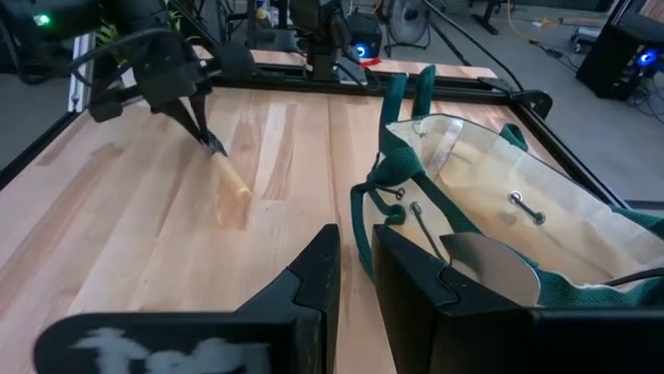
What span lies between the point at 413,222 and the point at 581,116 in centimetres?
307.4

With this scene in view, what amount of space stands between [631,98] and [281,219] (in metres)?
3.774

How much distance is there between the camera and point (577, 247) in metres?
0.229

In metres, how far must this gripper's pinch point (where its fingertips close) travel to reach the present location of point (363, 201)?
0.167

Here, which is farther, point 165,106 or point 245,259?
point 165,106

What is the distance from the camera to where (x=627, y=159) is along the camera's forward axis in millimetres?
2188

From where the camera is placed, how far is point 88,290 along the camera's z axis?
290mm

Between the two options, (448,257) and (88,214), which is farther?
(88,214)

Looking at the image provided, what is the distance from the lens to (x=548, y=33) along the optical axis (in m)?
3.979

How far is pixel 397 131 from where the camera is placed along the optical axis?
10.56 inches

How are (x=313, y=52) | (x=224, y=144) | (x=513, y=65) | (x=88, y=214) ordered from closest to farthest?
1. (x=88, y=214)
2. (x=224, y=144)
3. (x=313, y=52)
4. (x=513, y=65)

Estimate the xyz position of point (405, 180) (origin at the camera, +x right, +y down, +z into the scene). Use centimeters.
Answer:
(5.2, -0.4, 23.6)

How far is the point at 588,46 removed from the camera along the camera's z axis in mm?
3633

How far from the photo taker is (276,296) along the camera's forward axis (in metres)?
0.062

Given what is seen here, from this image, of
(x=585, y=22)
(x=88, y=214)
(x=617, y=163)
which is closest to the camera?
(x=88, y=214)

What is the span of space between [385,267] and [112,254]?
32.3 centimetres

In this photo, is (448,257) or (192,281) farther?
(192,281)

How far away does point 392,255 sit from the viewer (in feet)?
0.274

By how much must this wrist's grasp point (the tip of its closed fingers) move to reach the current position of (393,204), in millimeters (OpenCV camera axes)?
(37, -4, 144)

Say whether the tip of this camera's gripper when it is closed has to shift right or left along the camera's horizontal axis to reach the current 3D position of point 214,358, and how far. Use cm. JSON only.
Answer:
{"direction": "left", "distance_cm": 2.2}

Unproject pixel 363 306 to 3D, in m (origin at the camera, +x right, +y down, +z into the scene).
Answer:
(0.030, 0.109, 0.303)

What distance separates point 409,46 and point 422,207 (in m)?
3.400

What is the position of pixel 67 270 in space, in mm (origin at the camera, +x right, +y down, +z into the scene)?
(-238, 77, 303)

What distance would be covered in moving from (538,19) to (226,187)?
5231mm

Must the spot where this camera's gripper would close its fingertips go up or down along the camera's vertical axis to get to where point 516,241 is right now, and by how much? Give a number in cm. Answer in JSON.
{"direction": "down", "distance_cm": 2.5}

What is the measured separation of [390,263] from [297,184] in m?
0.339

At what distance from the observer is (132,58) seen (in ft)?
1.035
